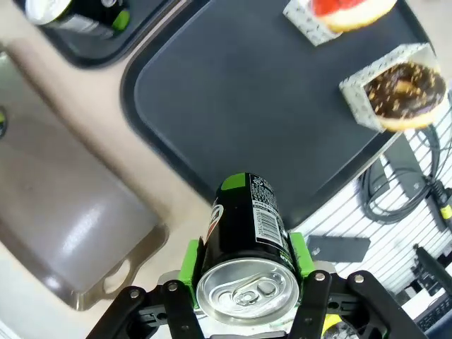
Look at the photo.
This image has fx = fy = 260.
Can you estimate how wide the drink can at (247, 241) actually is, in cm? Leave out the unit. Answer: 4.7
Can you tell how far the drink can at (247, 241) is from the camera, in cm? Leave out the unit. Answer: 11.9
